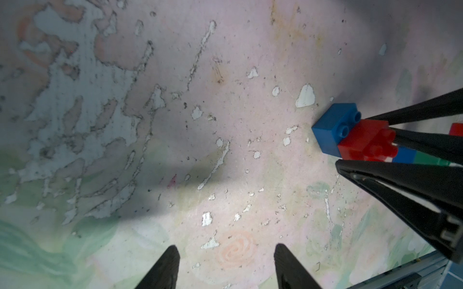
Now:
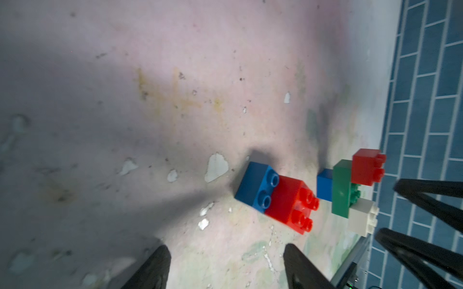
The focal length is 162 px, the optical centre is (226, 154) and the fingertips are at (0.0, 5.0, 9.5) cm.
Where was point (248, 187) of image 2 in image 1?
[327, 122]
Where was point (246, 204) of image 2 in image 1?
[320, 142]
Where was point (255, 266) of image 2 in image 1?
[315, 203]
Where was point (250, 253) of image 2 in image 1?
[314, 188]
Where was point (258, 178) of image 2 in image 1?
[339, 115]
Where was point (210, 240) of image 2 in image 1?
[288, 157]
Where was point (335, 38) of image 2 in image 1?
out of view
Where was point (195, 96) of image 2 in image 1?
[304, 29]
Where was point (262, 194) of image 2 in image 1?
[342, 125]
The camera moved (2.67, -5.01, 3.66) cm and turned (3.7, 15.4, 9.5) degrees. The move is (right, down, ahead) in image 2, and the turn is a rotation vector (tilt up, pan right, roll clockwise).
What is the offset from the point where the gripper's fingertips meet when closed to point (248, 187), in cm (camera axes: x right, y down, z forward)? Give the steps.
Match in image 1: (327, 122)
Lens distortion: small
With the camera's turn undone = (327, 122) rotated by (-3.7, -15.4, -9.5) degrees = (269, 125)
Disparity in y = 125 − 187 = -62 px
Pixels from centre = 125 − 154 = -29 px
Depth = (focal length × move down − pixels from centre × move ahead) ÷ disparity = (162 × (-5.01) − (-29) × 3.66) ÷ (-62) = (-811.62 − (-106.14)) ÷ (-62) = -705.48 ÷ (-62) = 11.4 cm
Right of the camera = (x − centre x) × depth ÷ focal length = (248 − 226) × 11.4 ÷ 162 = 1.5 cm
Down from the camera = (y − centre y) × depth ÷ focal length = (187 − 154) × 11.4 ÷ 162 = 2.3 cm
Offset = (right, down, depth) − fingertips = (1.5, 2.3, 11.4) − (0.0, 5.0, 9.5) = (1.5, -2.7, 1.9) cm
Between the fingers? no
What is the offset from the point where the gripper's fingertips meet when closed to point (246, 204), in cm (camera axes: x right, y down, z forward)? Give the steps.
Match in image 1: (320, 142)
Lens distortion: small
With the camera's turn undone = (320, 142) rotated by (-3.7, -15.4, -9.5) degrees = (266, 143)
Disparity in y = 143 − 204 = -61 px
Pixels from centre = 143 − 154 = -11 px
Depth = (focal length × move down − pixels from centre × move ahead) ÷ disparity = (162 × (-5.01) − (-11) × 3.66) ÷ (-61) = (-811.62 − (-40.26)) ÷ (-61) = -771.36 ÷ (-61) = 12.6 cm
Right of the camera ≈ 1.6 cm
Down from the camera ≈ 3.7 cm
Offset = (right, down, depth) − fingertips = (1.6, 3.7, 12.6) − (0.0, 5.0, 9.5) = (1.6, -1.3, 3.1) cm
Between the fingers? no
